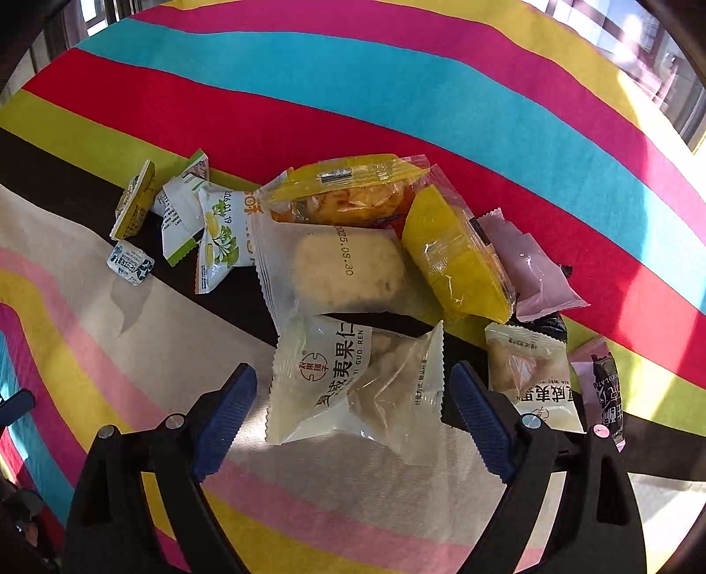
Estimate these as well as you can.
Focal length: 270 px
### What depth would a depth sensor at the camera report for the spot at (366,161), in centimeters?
12.4

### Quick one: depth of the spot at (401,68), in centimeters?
13.1

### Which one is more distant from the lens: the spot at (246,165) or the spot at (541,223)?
spot at (246,165)

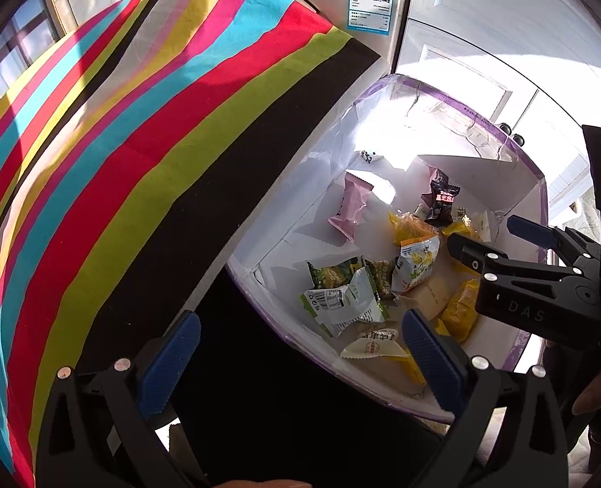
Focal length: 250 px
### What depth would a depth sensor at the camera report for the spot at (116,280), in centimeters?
11.6

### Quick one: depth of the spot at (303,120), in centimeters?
16.0

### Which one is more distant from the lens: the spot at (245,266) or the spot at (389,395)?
spot at (245,266)

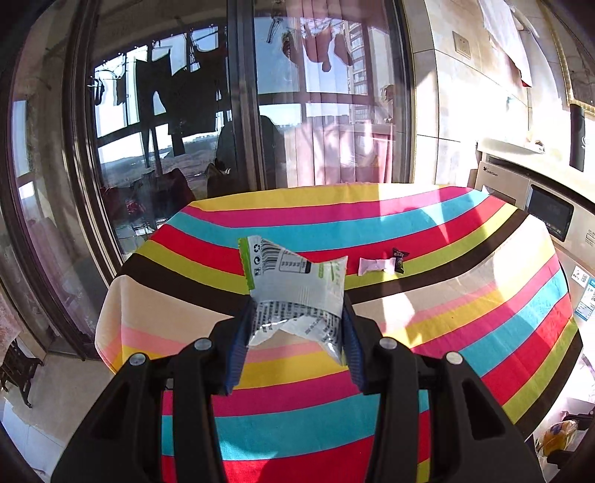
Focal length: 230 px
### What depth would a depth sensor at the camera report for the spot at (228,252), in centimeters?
43.4

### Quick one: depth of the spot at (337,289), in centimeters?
11.1

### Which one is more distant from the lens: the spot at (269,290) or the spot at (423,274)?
spot at (423,274)

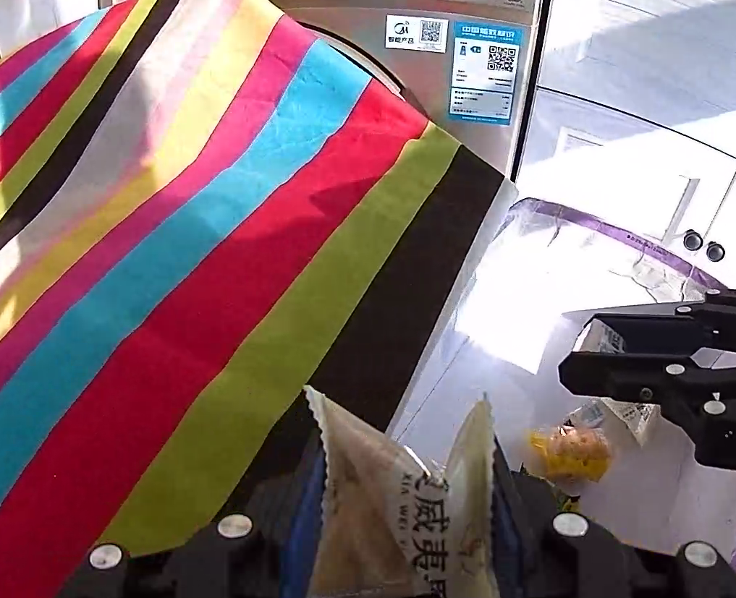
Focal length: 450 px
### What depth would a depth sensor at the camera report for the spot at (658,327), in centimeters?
16.3

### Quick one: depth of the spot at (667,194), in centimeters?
44.6

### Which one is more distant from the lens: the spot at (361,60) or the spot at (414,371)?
spot at (361,60)

